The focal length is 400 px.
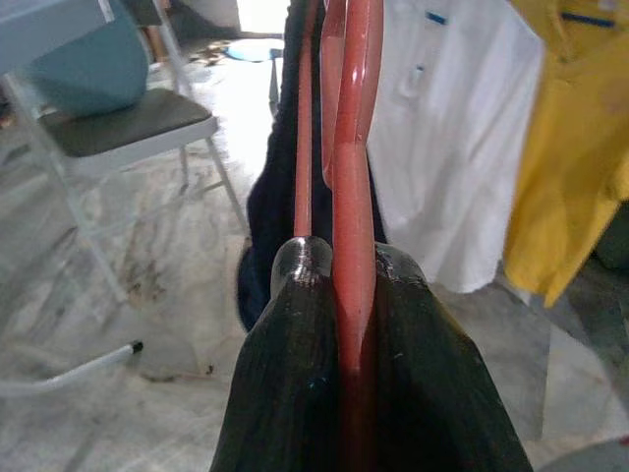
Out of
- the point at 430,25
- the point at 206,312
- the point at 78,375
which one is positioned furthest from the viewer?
the point at 206,312

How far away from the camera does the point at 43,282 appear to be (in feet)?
3.447

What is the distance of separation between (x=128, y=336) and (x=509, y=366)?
879mm

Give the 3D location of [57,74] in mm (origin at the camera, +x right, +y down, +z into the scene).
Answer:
(-594, -365, 907)

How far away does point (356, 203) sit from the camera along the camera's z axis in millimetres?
77

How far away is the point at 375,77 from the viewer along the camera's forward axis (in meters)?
0.087

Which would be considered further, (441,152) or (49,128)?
(49,128)

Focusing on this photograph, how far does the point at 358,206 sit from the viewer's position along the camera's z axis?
0.251 feet

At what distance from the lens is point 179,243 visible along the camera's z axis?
117.6 centimetres

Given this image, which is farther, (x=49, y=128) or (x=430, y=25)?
(x=49, y=128)

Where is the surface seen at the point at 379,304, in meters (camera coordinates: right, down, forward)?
(0.010, 0.012, 0.069)

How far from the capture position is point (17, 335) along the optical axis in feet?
3.054

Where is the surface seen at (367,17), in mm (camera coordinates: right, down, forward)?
(10, -47, 86)

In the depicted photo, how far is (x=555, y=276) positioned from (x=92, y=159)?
101.0 centimetres

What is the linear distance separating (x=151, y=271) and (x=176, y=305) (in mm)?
147

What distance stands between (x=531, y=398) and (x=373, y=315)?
0.957 metres

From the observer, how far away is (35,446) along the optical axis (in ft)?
2.511

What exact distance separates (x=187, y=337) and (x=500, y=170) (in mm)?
759

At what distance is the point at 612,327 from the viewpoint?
3.191 feet

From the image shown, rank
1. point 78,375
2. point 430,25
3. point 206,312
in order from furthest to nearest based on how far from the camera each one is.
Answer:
point 206,312 → point 78,375 → point 430,25

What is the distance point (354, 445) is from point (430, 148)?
730 millimetres

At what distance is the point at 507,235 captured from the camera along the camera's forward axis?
87.3cm

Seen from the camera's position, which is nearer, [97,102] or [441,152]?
[441,152]
